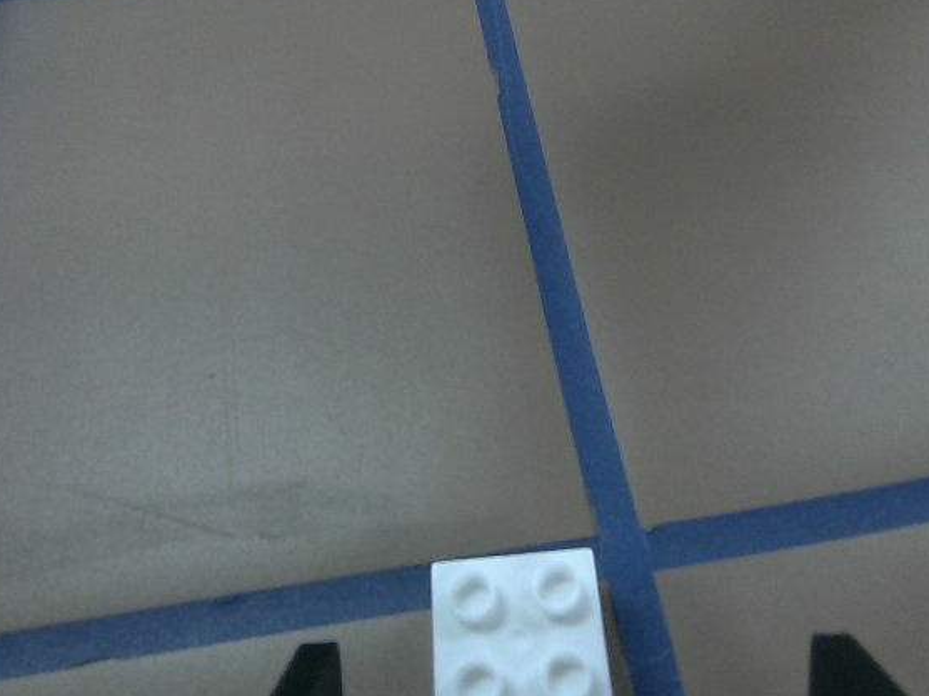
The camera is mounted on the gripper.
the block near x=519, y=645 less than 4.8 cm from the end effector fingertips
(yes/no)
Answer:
Yes
